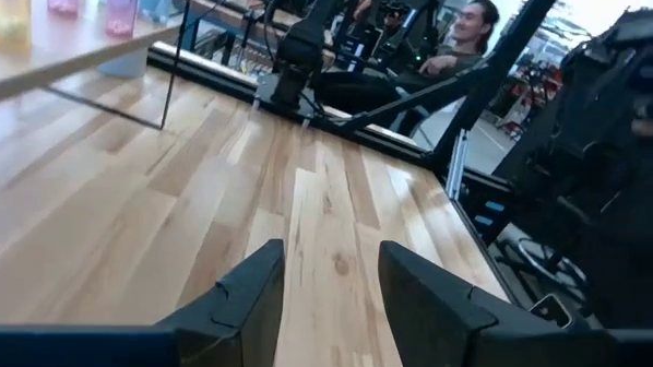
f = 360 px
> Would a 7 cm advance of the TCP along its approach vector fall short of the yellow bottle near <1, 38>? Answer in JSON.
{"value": true}
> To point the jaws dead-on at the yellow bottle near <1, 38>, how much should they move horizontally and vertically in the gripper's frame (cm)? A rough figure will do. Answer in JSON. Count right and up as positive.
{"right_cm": -20, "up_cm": 7}
